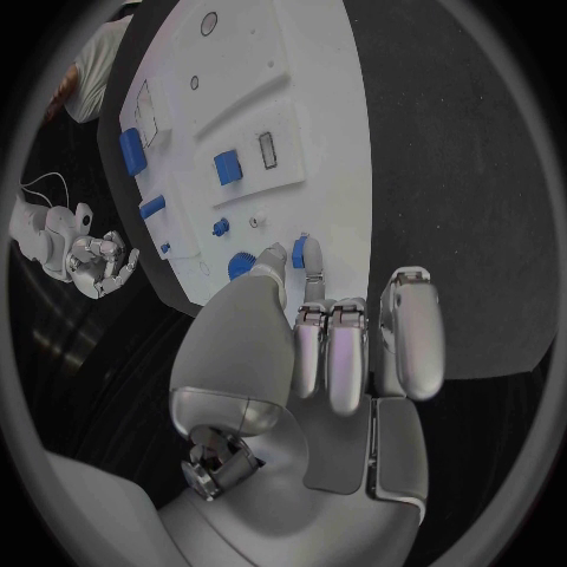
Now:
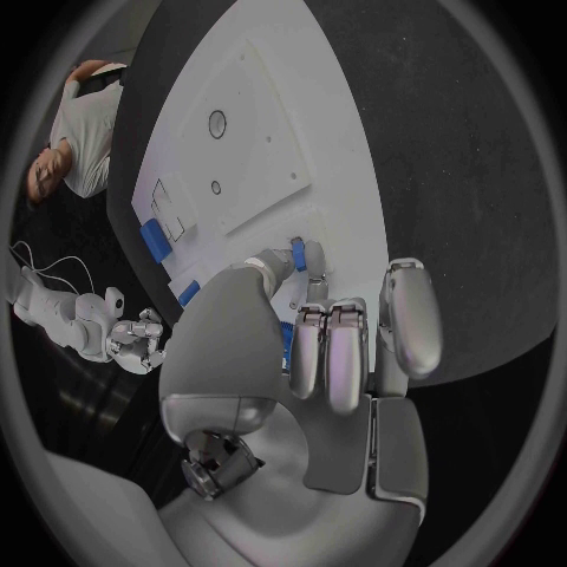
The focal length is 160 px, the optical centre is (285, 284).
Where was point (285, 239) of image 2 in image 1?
[253, 134]
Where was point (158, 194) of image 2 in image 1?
[143, 98]
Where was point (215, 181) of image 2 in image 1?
[195, 76]
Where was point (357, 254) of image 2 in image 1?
[335, 164]
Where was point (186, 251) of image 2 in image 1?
[159, 163]
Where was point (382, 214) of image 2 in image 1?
[368, 120]
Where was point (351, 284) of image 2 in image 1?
[325, 203]
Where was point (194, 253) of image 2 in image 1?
[165, 164]
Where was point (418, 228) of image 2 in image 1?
[412, 153]
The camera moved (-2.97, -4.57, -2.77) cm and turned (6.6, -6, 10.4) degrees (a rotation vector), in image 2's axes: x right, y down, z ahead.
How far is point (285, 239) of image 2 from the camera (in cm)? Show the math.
Same point in image 1: (253, 134)
Lens distortion: too large to triangulate
Depth by eye ≈ 14.8 cm
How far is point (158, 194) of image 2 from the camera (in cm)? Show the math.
Same point in image 1: (143, 98)
Lens distortion: too large to triangulate
Depth by eye ≈ 16.5 cm
